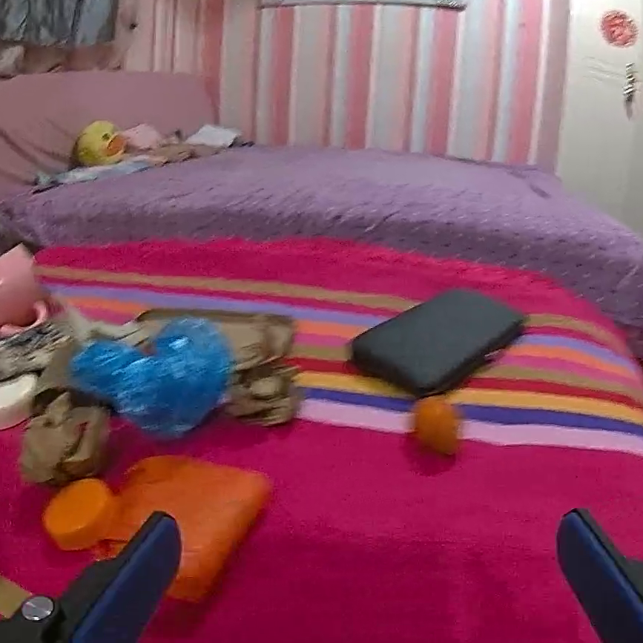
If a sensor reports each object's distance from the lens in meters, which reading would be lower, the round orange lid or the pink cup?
the round orange lid
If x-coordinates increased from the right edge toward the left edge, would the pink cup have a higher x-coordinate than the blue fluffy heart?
yes
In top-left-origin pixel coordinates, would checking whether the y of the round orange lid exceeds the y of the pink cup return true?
yes
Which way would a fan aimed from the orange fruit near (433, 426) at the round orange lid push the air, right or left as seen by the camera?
left
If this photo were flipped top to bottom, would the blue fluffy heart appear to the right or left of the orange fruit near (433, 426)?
left
